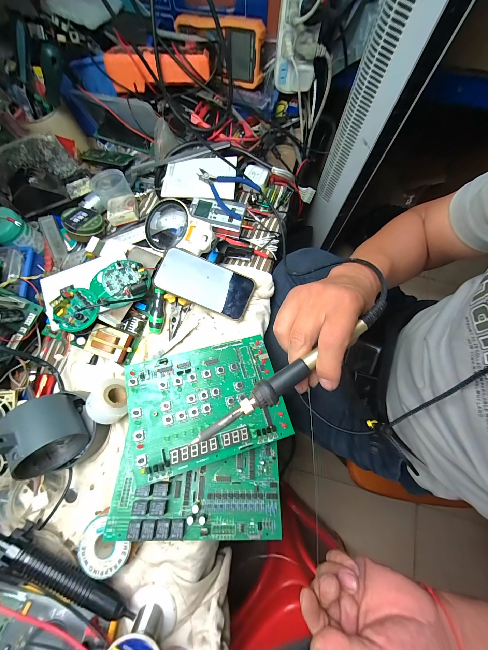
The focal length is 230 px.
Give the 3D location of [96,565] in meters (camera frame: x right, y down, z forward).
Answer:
(-0.188, 0.308, 0.297)

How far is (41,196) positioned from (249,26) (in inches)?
19.33

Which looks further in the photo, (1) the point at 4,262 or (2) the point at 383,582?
(1) the point at 4,262

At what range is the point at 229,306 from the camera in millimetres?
394

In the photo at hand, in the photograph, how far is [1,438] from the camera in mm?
265

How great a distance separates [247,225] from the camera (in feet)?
1.455

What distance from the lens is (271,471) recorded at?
0.340 m

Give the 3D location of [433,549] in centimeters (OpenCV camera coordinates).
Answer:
(67.1, 79.6, 82.4)

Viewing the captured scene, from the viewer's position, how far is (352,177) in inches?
24.31

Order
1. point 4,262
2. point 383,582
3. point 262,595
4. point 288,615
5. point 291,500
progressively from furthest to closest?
point 291,500 → point 262,595 → point 288,615 → point 4,262 → point 383,582

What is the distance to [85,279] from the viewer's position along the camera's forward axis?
389 mm

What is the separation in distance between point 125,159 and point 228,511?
64.6 centimetres

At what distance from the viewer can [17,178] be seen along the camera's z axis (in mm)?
451

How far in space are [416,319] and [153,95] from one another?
0.615 m

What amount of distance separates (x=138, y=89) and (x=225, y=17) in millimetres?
189

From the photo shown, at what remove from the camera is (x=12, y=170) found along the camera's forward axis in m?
0.438

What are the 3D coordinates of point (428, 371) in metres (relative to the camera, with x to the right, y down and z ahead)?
(0.242, 0.060, 0.304)

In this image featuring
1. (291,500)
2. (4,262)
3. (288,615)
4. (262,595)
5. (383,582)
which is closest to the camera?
(383,582)

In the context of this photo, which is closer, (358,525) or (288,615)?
(288,615)

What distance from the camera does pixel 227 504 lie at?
31.8 cm

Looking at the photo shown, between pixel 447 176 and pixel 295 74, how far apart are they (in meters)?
0.969

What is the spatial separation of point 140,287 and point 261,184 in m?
0.324
